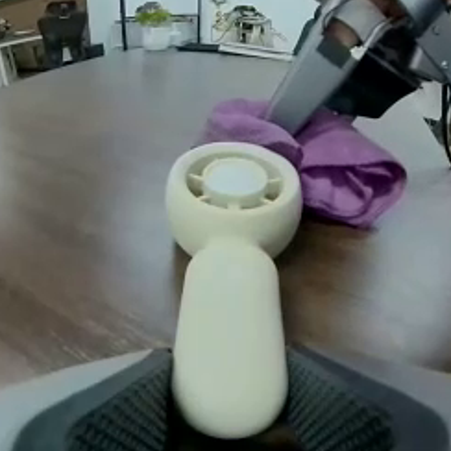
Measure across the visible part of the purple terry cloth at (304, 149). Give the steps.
Physical size ≈ 13.5 cm
Opposite edges: (230, 100), (389, 206)
Size in pixels = √((389 - 230)² + (206 - 100)²) = 191 px
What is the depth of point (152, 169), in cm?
23.0
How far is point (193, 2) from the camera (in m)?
2.653
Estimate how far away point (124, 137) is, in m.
0.277
